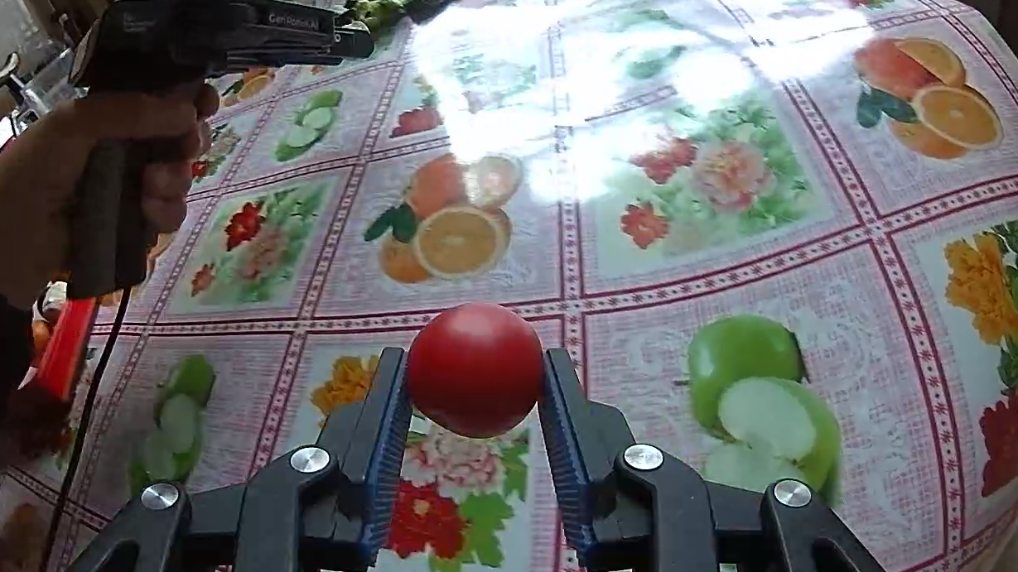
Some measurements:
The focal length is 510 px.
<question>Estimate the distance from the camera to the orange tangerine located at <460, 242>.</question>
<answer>From the lens, the orange tangerine located at <460, 242> is about 23.7 cm away.</answer>
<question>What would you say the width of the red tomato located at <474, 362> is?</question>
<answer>From the image, the width of the red tomato located at <474, 362> is estimated at 3.0 cm.</answer>
